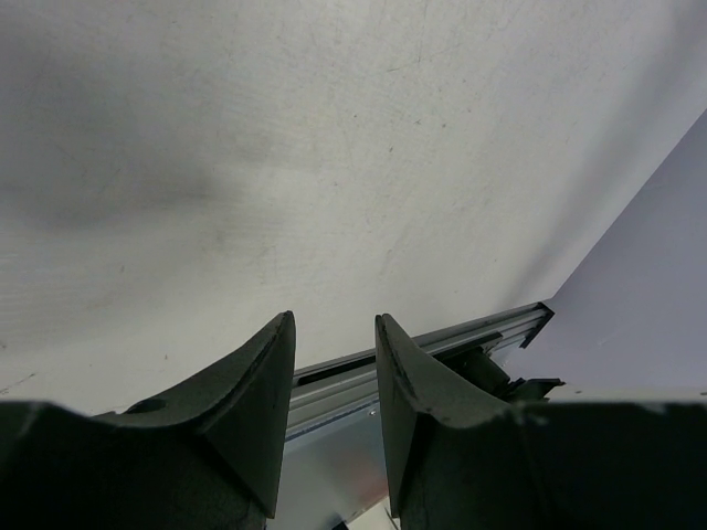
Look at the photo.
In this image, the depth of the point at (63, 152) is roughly 13.0 centimeters.
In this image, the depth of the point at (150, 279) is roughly 18.1 centimeters.
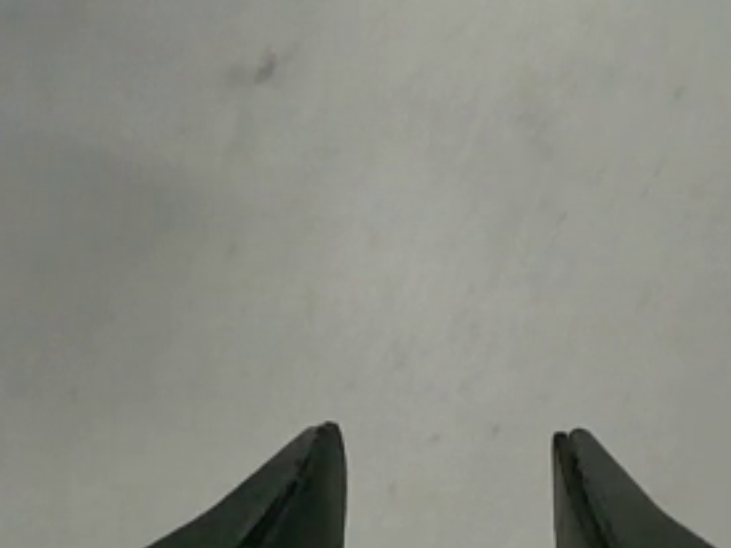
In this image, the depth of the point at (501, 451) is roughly 34.4 centimeters.
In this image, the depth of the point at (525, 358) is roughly 33.2 centimeters.
